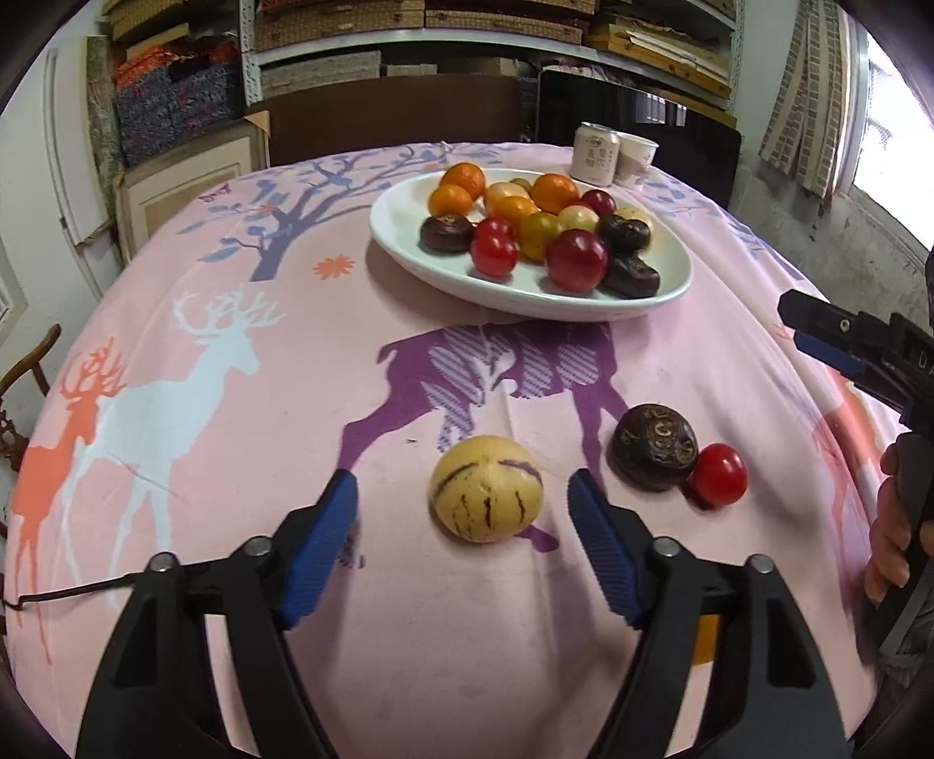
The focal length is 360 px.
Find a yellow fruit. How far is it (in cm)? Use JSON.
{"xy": [484, 491], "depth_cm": 11.3}
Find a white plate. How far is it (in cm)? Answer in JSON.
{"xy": [397, 214], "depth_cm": 26.4}
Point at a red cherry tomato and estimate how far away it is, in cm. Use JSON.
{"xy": [718, 478], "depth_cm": 12.5}
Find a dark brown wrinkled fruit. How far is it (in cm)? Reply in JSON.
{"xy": [653, 446], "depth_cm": 13.7}
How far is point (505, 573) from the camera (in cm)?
12.1
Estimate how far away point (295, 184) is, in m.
0.394
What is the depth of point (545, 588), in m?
0.117
